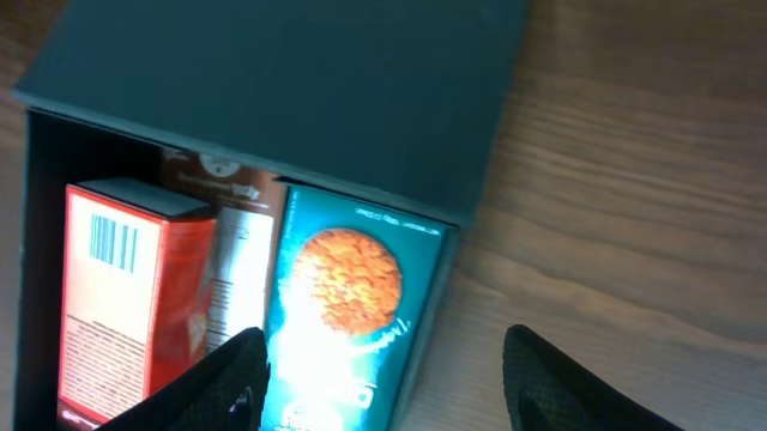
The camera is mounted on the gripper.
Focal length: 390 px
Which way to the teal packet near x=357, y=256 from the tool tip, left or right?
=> The teal packet near x=357, y=256? left.
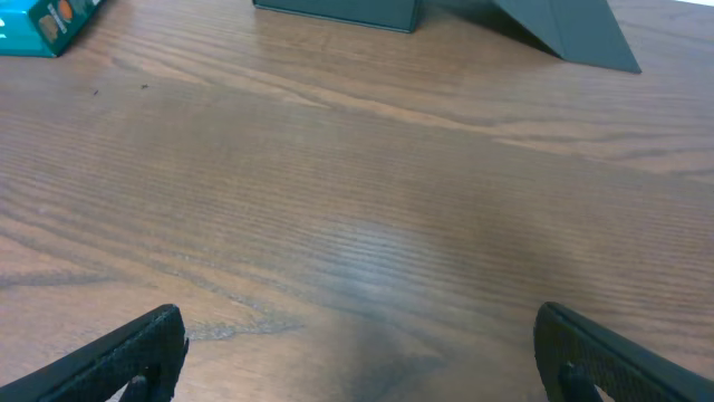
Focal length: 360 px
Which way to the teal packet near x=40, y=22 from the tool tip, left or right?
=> The teal packet near x=40, y=22? left.
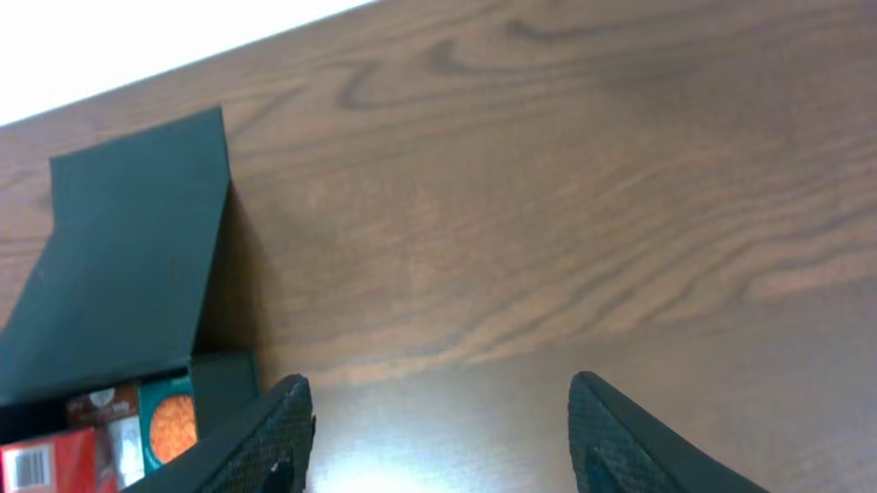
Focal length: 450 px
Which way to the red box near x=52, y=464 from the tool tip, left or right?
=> The red box near x=52, y=464? left.
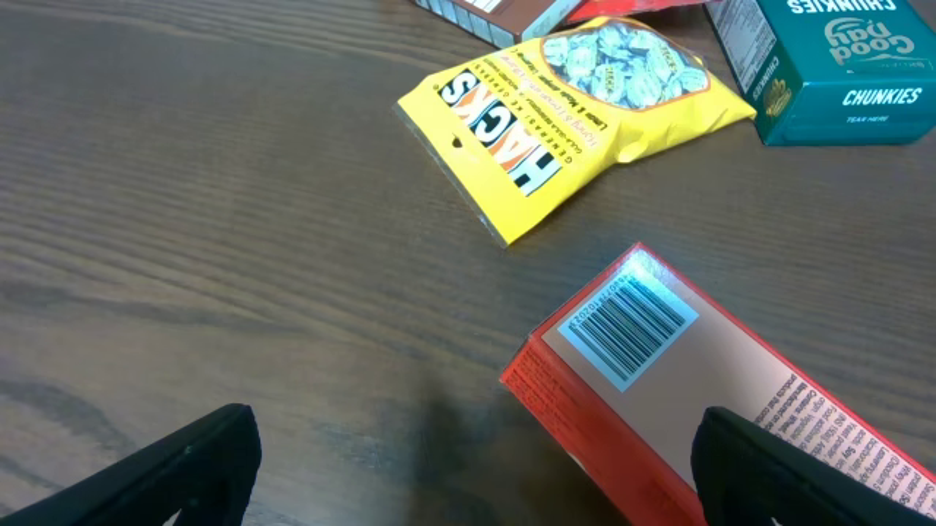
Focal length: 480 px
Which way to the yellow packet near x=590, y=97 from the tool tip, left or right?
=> The yellow packet near x=590, y=97? right.
